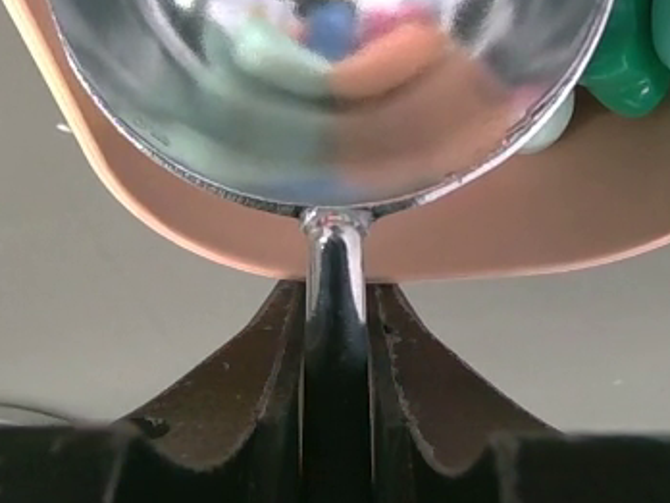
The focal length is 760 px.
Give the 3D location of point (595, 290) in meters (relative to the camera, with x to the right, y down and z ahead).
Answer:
(0.075, 0.011, 0.217)

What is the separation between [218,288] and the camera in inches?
8.54

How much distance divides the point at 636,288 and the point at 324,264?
0.141 m

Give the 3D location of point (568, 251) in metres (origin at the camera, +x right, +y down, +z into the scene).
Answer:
(0.039, 0.000, 0.124)

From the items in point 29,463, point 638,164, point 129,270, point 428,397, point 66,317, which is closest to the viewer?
point 29,463

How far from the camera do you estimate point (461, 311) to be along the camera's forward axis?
227 mm

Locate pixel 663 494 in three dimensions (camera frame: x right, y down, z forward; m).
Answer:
(0.014, 0.011, 0.034)

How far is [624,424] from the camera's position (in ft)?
0.989

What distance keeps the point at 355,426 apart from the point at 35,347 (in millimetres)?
174

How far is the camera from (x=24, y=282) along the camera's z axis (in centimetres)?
21.6

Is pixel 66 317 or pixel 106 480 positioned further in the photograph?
pixel 66 317

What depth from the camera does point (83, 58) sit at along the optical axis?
8.6cm

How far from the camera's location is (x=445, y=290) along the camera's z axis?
0.217 metres

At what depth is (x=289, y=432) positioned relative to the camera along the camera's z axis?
0.285ft

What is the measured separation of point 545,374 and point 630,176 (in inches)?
6.01

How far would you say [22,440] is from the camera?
36 mm

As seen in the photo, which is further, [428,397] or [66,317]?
[66,317]

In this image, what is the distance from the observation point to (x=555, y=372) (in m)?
0.262

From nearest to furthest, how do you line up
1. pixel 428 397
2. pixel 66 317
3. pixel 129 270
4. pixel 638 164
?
pixel 428 397 < pixel 638 164 < pixel 129 270 < pixel 66 317

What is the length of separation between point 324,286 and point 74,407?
21.1 centimetres

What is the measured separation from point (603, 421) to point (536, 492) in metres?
0.285

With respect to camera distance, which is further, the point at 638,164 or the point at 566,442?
the point at 638,164

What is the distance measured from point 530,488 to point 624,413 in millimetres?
281
